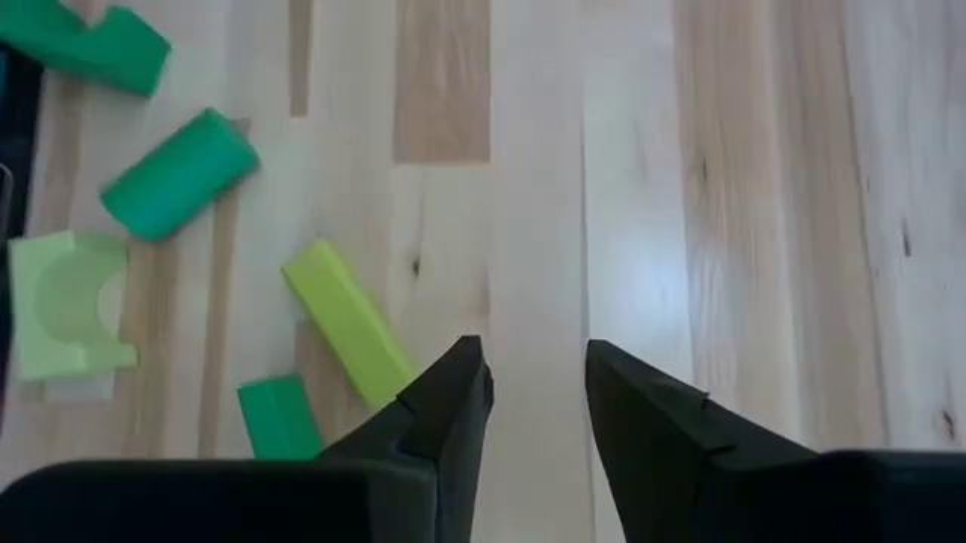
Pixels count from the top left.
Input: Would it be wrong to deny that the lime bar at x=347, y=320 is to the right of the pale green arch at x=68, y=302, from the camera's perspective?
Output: yes
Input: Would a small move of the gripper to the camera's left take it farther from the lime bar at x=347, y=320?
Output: no
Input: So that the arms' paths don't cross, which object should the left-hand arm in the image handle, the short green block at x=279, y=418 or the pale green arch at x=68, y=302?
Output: the pale green arch
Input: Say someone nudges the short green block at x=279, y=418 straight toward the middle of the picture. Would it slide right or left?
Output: right
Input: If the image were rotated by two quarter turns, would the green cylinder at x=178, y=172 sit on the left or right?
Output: right
